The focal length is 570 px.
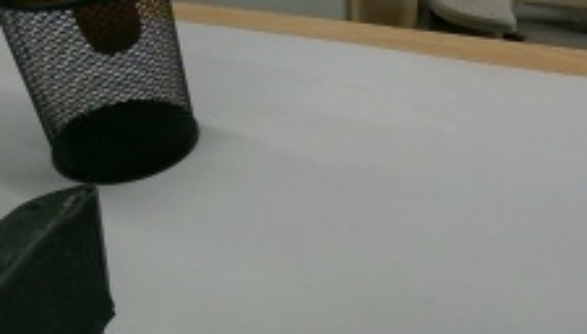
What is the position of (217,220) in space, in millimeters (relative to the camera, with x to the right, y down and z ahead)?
(-35, 25, 267)

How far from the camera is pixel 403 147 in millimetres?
307

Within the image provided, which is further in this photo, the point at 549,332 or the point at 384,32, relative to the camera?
the point at 384,32

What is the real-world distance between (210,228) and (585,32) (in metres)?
2.008

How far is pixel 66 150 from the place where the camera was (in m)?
0.294

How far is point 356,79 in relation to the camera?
38.2 centimetres

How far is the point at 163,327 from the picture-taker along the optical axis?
21.6cm

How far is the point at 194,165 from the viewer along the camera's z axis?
0.306 m

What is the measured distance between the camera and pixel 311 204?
0.272m

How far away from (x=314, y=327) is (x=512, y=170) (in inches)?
5.44

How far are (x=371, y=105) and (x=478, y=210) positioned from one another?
11.3 centimetres

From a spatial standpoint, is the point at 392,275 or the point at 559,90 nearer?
the point at 392,275

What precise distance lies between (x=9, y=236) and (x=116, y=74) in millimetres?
205

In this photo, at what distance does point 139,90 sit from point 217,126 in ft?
0.229

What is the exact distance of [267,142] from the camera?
322 mm

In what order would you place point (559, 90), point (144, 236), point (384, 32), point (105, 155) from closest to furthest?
1. point (144, 236)
2. point (105, 155)
3. point (559, 90)
4. point (384, 32)

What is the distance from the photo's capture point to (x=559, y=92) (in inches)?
13.64

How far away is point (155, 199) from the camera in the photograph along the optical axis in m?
0.284

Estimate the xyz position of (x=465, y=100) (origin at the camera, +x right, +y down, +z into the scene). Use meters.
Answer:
(0.106, -0.041, 0.347)

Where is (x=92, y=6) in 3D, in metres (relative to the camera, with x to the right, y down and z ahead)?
(-0.087, -0.070, 0.248)

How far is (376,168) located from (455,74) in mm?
123

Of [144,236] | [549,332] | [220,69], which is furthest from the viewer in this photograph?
[220,69]
